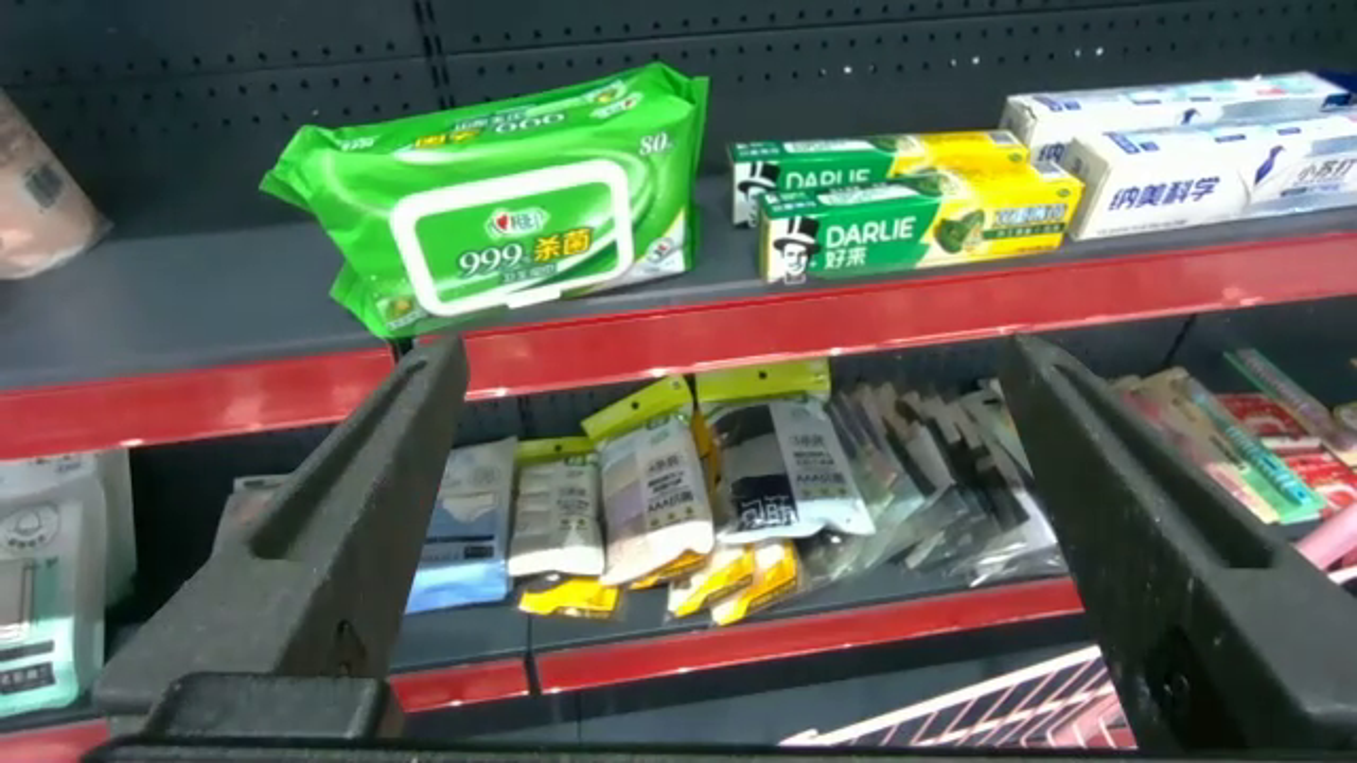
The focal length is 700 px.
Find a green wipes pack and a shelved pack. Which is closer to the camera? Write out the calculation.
Green wipes pack: pixel (512, 202), depth ~ 34.4 cm
Shelved pack: pixel (1171, 179), depth ~ 42.0 cm
Comparison: 34.4 < 42.0
Answer: green wipes pack
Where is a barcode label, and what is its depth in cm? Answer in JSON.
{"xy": [45, 183], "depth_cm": 43.3}
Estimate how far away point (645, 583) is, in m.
0.750
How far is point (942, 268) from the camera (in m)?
0.446
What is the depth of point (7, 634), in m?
0.632
